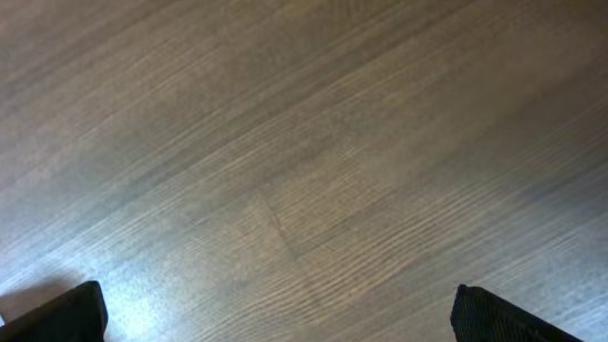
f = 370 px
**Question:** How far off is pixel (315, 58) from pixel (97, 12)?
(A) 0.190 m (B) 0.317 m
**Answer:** (A) 0.190 m

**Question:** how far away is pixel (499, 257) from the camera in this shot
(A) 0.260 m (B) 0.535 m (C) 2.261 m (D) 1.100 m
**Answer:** (A) 0.260 m

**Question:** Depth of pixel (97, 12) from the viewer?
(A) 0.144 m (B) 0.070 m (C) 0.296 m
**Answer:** (C) 0.296 m

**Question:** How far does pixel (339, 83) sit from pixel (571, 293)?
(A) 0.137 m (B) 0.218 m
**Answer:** (B) 0.218 m

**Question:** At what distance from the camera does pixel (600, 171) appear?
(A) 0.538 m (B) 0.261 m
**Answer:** (B) 0.261 m

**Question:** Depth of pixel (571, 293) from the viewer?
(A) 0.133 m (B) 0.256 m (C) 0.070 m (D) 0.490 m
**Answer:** (B) 0.256 m

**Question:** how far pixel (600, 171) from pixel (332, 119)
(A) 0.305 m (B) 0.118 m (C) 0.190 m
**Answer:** (C) 0.190 m

